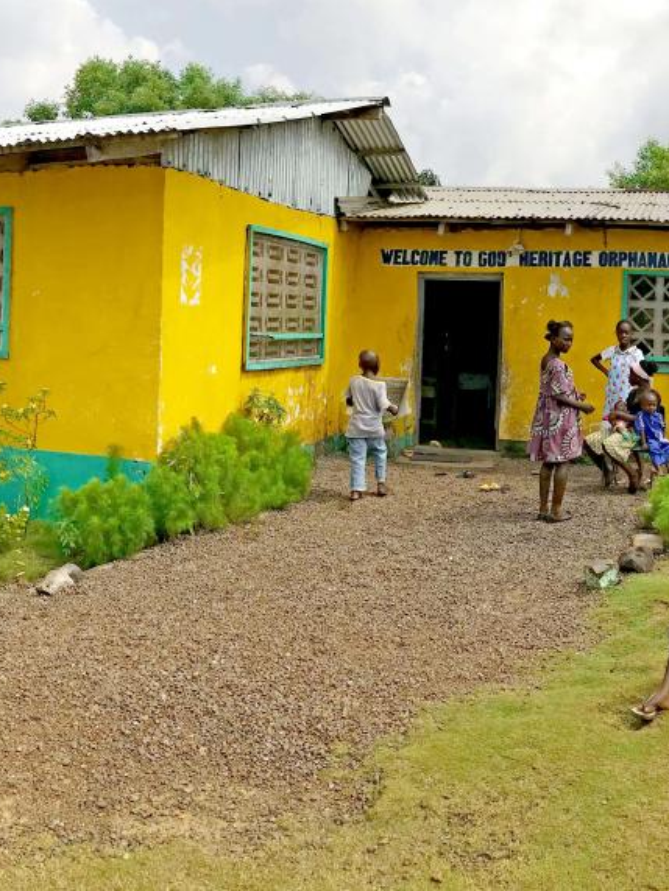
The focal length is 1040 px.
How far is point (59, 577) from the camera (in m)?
7.104
